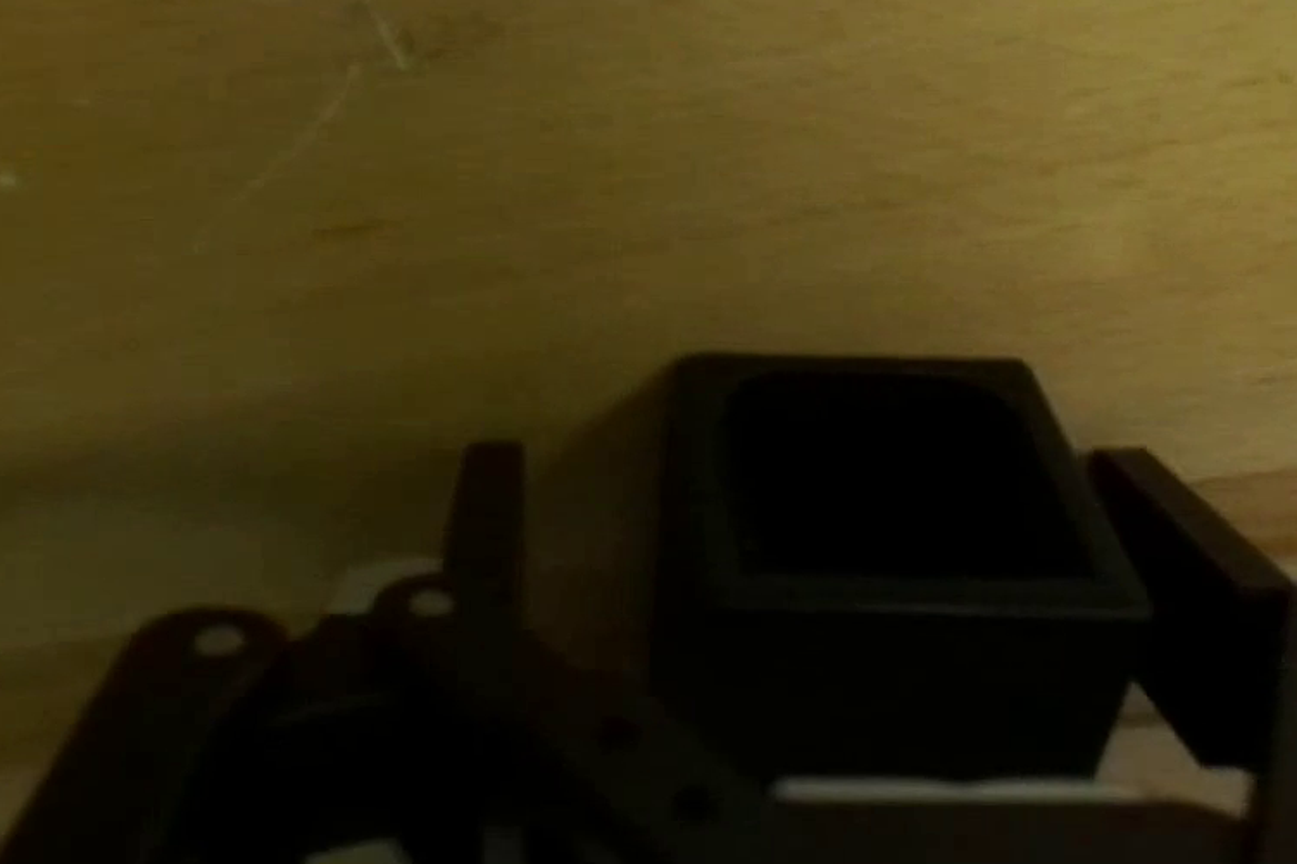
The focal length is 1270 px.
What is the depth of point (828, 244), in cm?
15.0
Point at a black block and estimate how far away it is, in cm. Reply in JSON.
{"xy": [901, 606], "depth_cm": 12.6}
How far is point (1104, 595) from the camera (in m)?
0.128
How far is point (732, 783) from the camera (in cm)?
8.8
